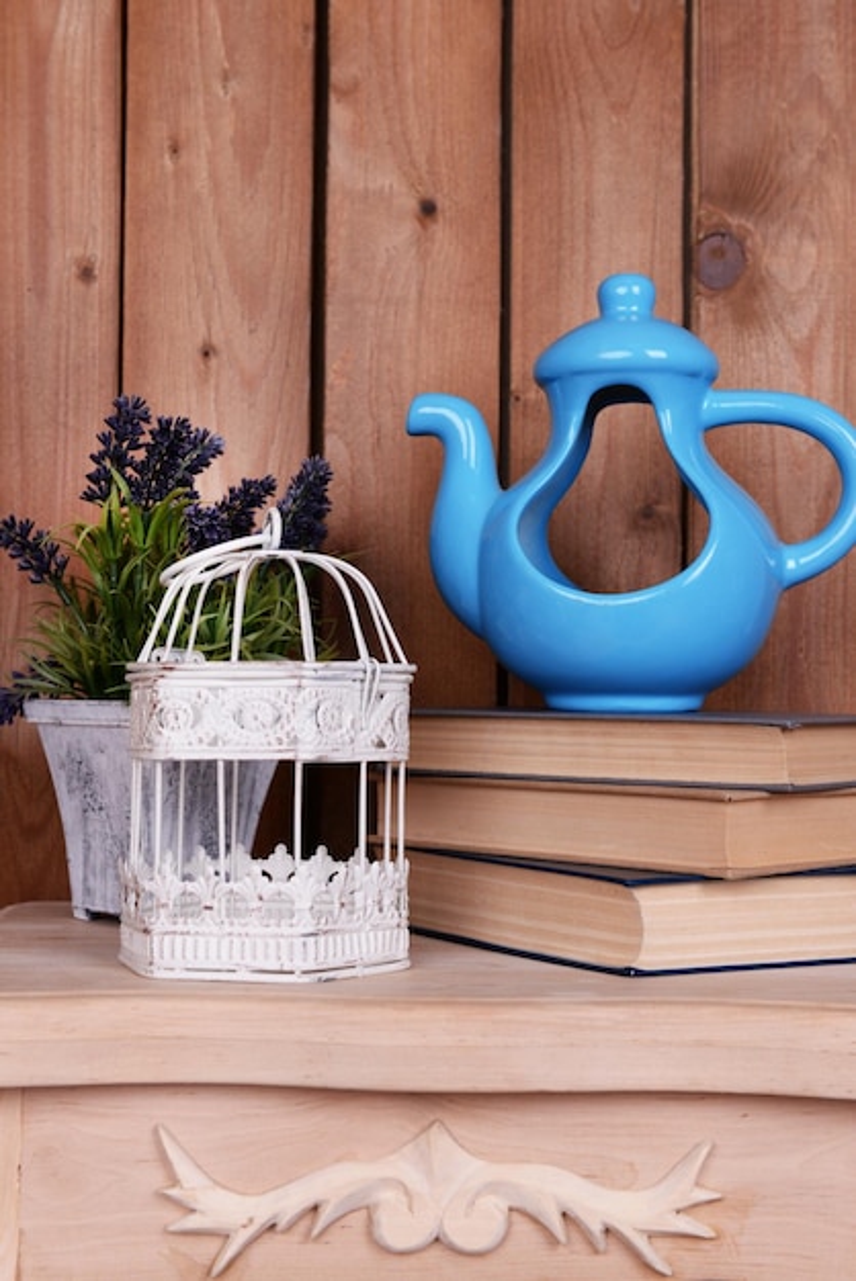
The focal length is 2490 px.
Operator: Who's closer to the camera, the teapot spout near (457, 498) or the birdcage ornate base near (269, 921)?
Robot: birdcage ornate base
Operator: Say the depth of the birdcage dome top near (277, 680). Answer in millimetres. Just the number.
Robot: 1107
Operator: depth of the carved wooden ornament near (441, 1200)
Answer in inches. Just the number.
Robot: 41.5
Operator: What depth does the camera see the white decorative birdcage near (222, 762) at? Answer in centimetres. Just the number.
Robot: 115.3
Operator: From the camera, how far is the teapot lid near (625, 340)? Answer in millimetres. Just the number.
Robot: 1264
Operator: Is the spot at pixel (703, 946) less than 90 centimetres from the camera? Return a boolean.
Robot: false
